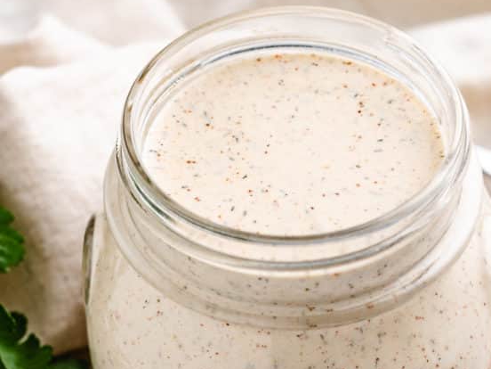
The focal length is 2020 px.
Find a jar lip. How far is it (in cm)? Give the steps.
Pixel: (292, 241)
Opposite edges: (116, 148), (469, 132)
Span in the image = √((469 − 116)² + (148 − 132)²) = 353 px
Actual span ≈ 6.7 cm
Distance from the camera = focal length × actual span ÷ span in the image = 2020 × 6.7 ÷ 353 = 38.3 cm
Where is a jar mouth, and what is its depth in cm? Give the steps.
Pixel: (316, 39)
Opposite edges: (122, 124), (466, 113)
Span in the image = √((466 − 122)² + (124 − 113)²) = 344 px
Actual span ≈ 7.0 cm
Distance from the camera = focal length × actual span ÷ span in the image = 2020 × 7.0 ÷ 344 = 41.1 cm
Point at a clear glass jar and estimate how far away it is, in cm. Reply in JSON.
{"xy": [296, 315], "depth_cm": 38.3}
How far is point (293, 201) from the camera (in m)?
0.393
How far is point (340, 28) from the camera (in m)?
0.426
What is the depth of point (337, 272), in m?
0.379
